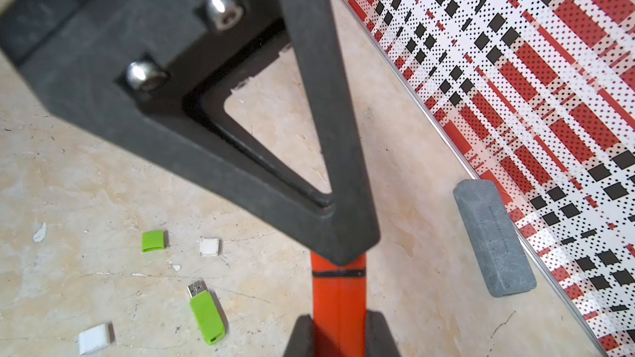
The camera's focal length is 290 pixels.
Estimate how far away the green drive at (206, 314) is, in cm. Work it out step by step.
Actual size ≈ 5.7 cm
Edge pixels: (193, 283), (218, 341)
Size in pixels = √((218 - 193)² + (341 - 283)²) = 63 px
Distance = focal length · actual size / size in pixels = 290 · 5.7 / 63 = 26.2 cm
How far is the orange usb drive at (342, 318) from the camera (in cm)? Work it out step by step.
Actual size ≈ 1.6 cm
Edge pixels: (314, 319), (366, 318)
Size in pixels = √((366 - 314)² + (319 - 318)²) = 52 px
Distance = focal length · actual size / size in pixels = 290 · 1.6 / 52 = 8.9 cm
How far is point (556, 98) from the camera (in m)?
0.436
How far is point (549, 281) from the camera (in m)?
0.491
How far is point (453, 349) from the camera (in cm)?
35.5
